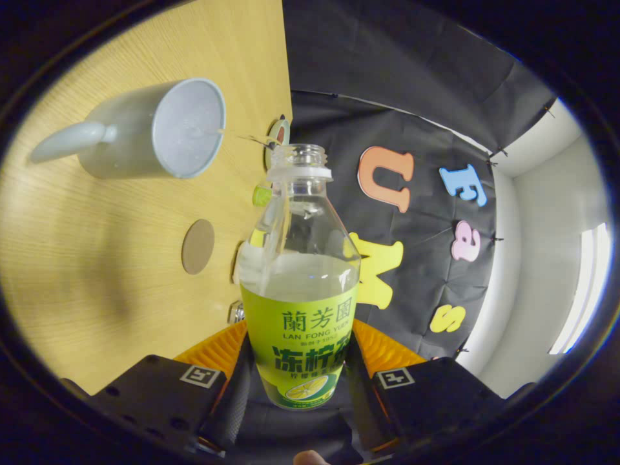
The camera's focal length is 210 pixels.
<question>Can you estimate how far the surface at (x=290, y=388) is from the pale grey mug located at (x=155, y=133)?
1) 8 in 2) 5 in</question>
<answer>1)</answer>
<question>Say the depth of the round brown coaster located at (x=199, y=245).
1) 15 in 2) 3 in 3) 7 in</question>
<answer>1)</answer>
<question>Which is the more faraway one, the pale grey mug located at (x=155, y=133) or the surface at (x=153, y=281)?
1) the surface at (x=153, y=281) 2) the pale grey mug located at (x=155, y=133)</question>
<answer>1)</answer>
<question>Tell me if the surface at (x=436, y=305) is beyond 20 in from the camera.
1) Yes 2) No</question>
<answer>1)</answer>
<question>What's the distance to the surface at (x=414, y=203) from the camera position?
1) 10 in 2) 34 in 3) 19 in</question>
<answer>2)</answer>
